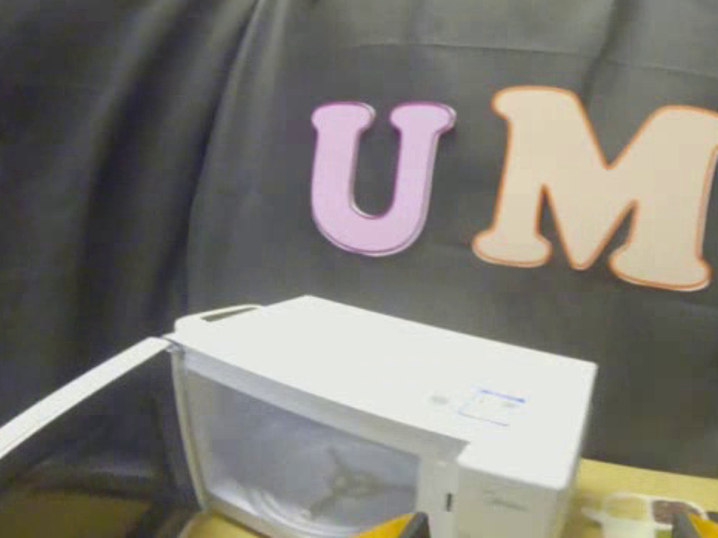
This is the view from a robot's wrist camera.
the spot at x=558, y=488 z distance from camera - 0.295 m
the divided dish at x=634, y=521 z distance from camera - 0.515 m
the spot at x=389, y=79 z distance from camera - 0.864 m
